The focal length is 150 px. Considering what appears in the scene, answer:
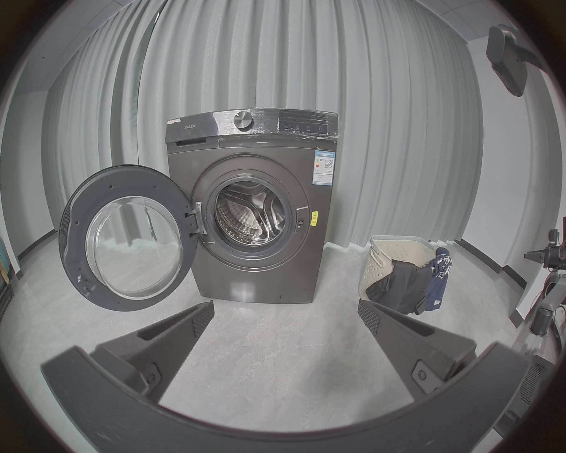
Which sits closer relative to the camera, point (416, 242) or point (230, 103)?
point (416, 242)

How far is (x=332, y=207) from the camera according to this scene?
1156 mm

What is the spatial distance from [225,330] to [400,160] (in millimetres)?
1573

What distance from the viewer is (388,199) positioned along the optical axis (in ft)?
3.664

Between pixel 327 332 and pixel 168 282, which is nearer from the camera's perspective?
pixel 168 282

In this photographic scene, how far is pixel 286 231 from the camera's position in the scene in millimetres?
564

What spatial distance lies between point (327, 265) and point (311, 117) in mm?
917

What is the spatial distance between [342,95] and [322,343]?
1413mm

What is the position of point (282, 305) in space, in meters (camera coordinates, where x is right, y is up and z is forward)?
(-0.001, -0.408, 0.733)

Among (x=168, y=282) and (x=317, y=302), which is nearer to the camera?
(x=168, y=282)

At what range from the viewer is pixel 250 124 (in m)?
0.405

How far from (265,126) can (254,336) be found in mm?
792

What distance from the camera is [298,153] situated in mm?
450

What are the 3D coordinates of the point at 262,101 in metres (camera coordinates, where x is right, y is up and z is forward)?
(-0.133, 0.807, 0.826)

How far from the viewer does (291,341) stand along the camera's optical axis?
1.822 feet

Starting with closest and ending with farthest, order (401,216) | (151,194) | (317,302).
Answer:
(151,194), (317,302), (401,216)

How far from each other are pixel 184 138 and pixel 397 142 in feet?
4.496

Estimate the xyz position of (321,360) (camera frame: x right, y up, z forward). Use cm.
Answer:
(15.1, -52.8, 47.3)

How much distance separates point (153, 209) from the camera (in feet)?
1.171

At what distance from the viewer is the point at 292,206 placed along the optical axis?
531 millimetres

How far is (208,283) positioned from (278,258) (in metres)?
0.376

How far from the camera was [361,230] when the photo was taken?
47.99 inches

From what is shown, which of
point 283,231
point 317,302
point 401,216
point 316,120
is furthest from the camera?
point 401,216
